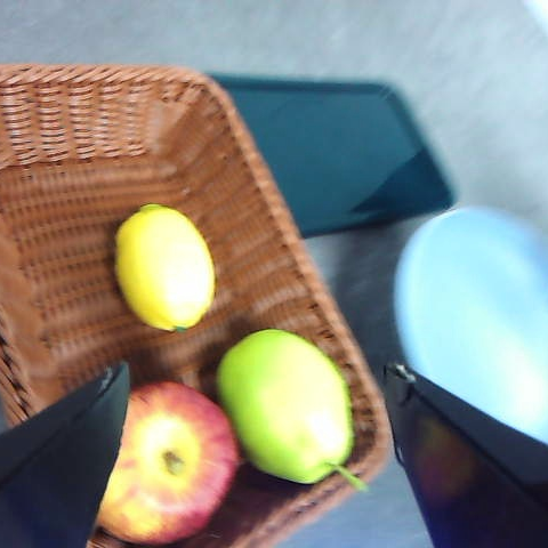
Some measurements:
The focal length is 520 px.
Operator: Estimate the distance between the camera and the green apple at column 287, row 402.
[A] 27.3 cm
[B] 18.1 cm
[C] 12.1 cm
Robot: A
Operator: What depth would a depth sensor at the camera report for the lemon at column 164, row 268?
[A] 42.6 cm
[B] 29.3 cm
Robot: B
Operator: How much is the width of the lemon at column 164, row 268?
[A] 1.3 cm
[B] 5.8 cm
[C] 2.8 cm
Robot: B
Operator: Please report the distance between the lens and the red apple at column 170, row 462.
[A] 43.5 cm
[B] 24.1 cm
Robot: B
